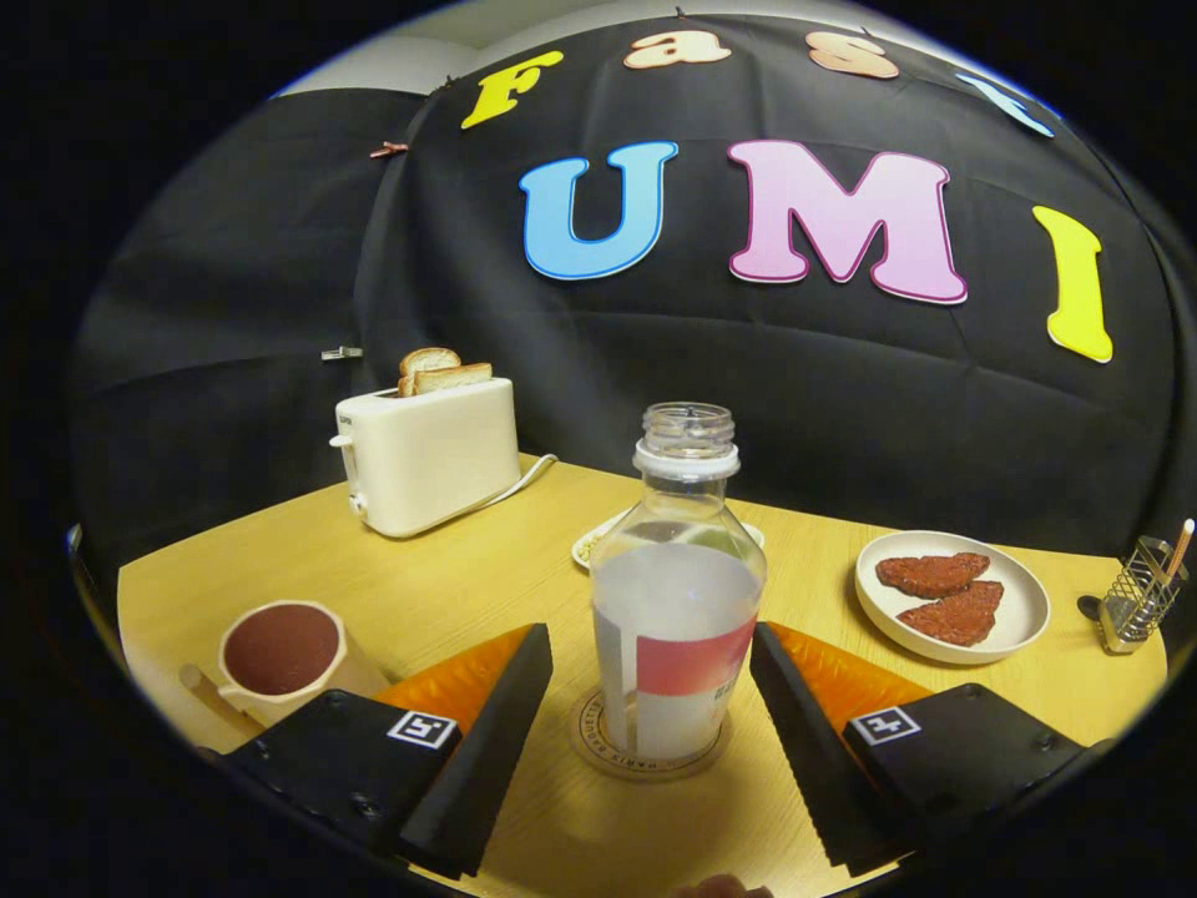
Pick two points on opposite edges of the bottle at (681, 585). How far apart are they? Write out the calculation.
Real size ≈ 5.1 cm
Edge pixels: (592, 590), (765, 581)
Size in the image = √((765 - 592)² + (590 - 581)²) = 173 px
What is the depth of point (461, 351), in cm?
72.7
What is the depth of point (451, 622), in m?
0.256
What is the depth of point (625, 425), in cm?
64.0
